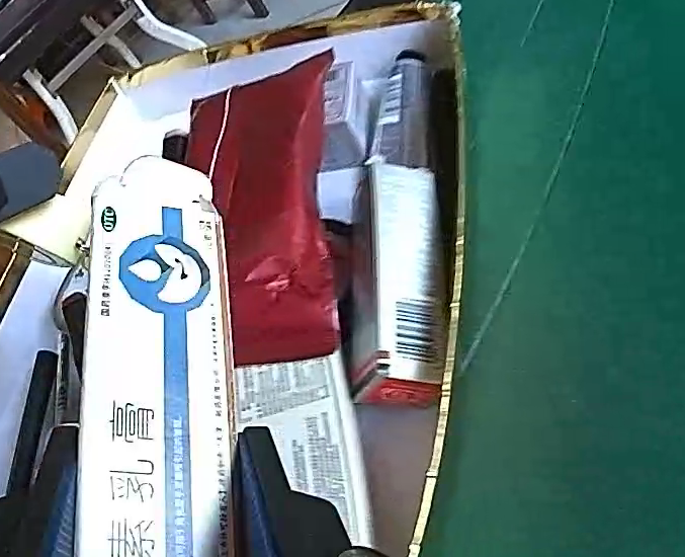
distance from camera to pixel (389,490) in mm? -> 178
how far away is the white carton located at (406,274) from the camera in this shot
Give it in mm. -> 215
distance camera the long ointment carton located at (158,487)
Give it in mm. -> 100
